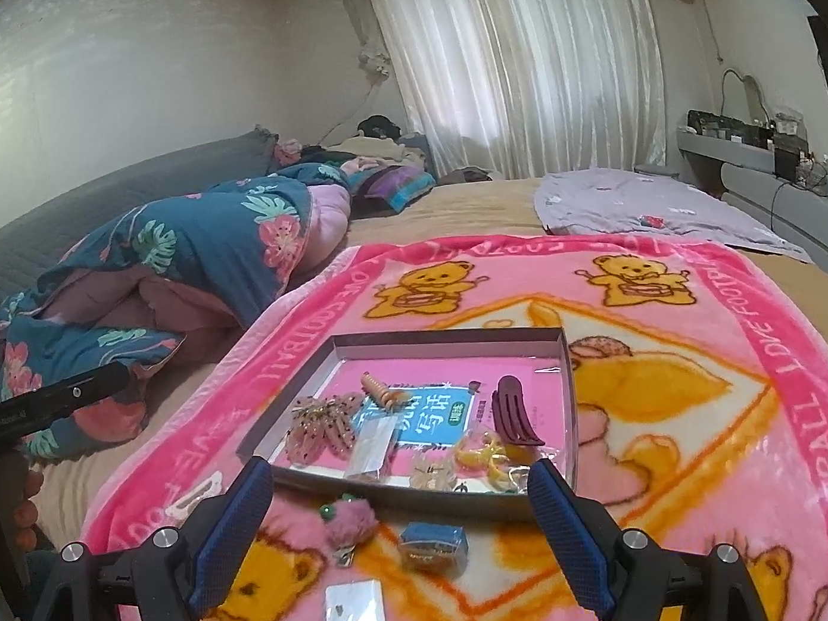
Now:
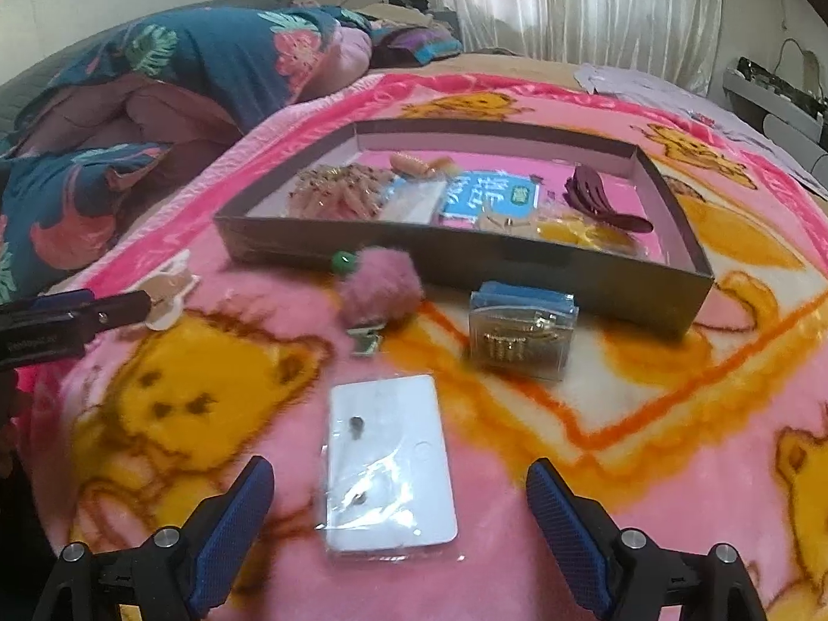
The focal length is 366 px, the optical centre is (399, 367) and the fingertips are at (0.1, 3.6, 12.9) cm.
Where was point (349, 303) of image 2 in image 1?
[332, 537]
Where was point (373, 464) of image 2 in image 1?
out of view
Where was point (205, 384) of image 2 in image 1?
[251, 576]
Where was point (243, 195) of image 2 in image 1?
[254, 431]
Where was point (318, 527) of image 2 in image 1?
out of view
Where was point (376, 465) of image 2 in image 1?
out of view
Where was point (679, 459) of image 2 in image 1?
[536, 617]
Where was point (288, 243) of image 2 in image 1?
[290, 479]
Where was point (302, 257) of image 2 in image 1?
[301, 488]
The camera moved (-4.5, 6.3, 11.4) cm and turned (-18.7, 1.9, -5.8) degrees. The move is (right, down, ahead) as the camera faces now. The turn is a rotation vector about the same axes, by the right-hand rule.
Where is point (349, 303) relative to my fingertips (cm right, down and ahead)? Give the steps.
Same point in image 1: (332, 537)
Lens distortion: too large to triangulate
Depth ≈ 16.1 cm
Right of the camera = (x − centre x) × depth ÷ focal length = (349 − 399) × 16.1 ÷ 366 = -2.2 cm
Down from the camera = (y − centre y) × depth ÷ focal length = (303 − 367) × 16.1 ÷ 366 = -2.8 cm
Offset = (right, down, depth) − fingertips = (-2.2, -2.8, 16.1) − (0.1, 3.6, 12.9) = (-2.3, -6.4, 3.2) cm
Would the fingertips close on that exact spot? no
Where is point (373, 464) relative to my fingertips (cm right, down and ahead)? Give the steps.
Same point in image 1: out of view, so can't triangulate
Depth ≈ 11.8 cm
Right of the camera = (x − centre x) × depth ÷ focal length = (373 − 399) × 11.8 ÷ 366 = -0.8 cm
Down from the camera = (y − centre y) × depth ÷ focal length = (464 − 367) × 11.8 ÷ 366 = 3.1 cm
Offset = (right, down, depth) − fingertips = (-0.8, 3.1, 11.8) − (0.1, 3.6, 12.9) = (-0.9, -0.5, -1.1) cm
Would the fingertips close on that exact spot? yes
